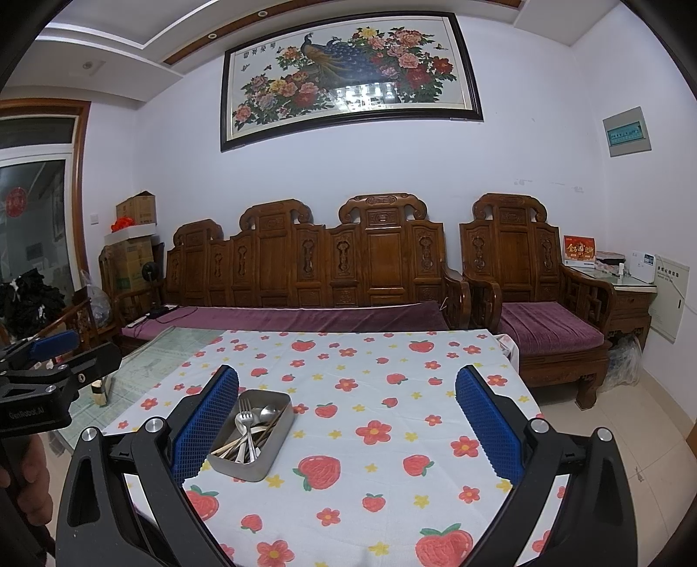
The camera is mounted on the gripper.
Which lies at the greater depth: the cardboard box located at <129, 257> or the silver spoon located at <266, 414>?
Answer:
The cardboard box.
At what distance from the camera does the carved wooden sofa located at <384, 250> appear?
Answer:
1.534 meters.
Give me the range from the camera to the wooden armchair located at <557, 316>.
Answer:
1.050 meters.
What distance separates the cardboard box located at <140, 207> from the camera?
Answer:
1.704 meters.
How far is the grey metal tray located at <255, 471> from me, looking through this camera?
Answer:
0.354 meters.
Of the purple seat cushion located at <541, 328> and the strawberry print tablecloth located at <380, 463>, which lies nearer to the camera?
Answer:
The strawberry print tablecloth.
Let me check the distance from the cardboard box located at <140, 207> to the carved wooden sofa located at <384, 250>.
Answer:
2.043 meters.
